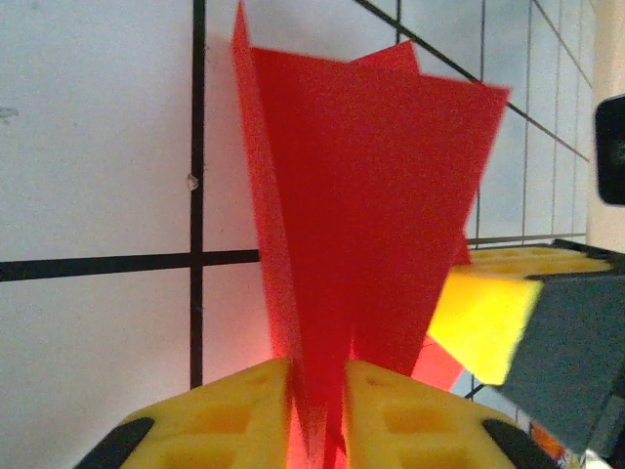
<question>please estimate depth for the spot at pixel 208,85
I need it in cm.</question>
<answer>10.7</answer>
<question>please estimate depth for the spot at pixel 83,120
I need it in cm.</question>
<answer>8.5</answer>
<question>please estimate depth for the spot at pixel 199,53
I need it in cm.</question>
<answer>10.4</answer>
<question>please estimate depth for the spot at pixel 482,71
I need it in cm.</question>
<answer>24.7</answer>
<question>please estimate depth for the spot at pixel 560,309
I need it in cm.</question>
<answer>10.7</answer>
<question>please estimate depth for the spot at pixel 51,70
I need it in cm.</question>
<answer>8.0</answer>
